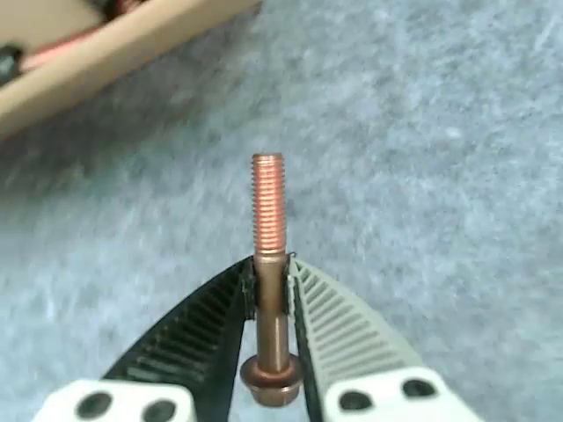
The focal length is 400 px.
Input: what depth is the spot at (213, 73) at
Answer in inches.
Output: 5.4
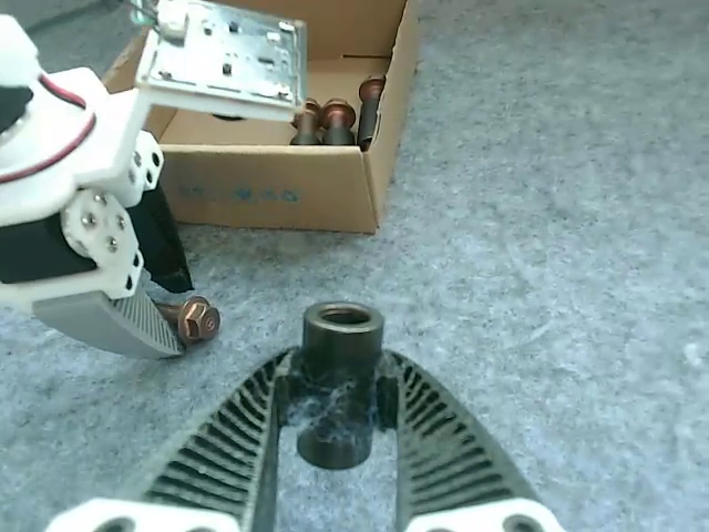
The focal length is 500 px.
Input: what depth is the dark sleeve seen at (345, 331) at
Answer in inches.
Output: 4.1
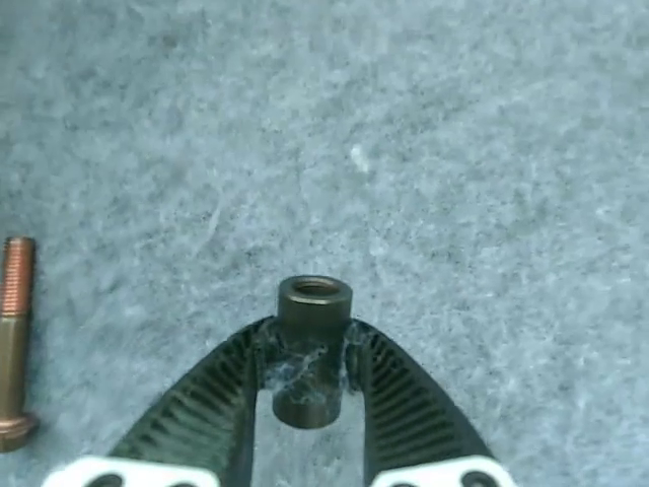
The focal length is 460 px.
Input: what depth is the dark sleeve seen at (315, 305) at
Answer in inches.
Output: 4.1
